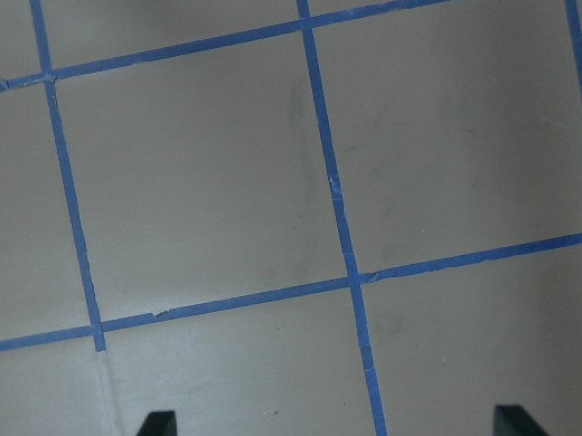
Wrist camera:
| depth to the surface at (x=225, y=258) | 48.4 centimeters |
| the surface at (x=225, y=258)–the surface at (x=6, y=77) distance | 26.5 centimeters |
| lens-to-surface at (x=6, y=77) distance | 48.9 centimeters |
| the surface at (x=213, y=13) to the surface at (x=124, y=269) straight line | 25.1 centimeters |
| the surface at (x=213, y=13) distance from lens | 48.2 centimeters |
